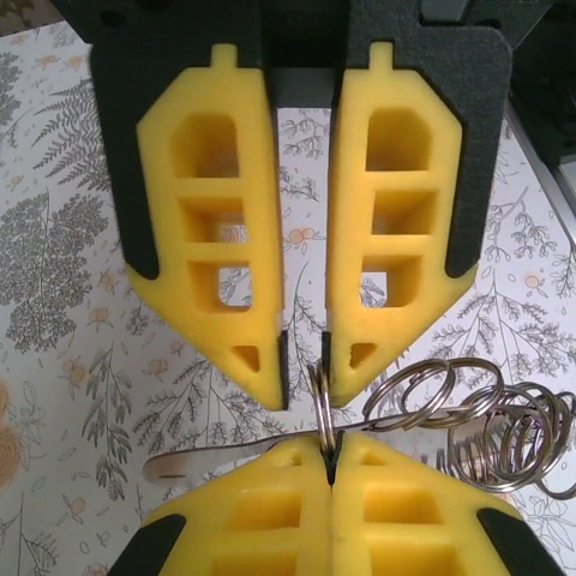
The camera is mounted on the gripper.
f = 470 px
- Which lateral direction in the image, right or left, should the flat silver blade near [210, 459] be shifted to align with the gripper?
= right
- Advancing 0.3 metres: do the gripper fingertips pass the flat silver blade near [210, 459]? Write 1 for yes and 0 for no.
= 1
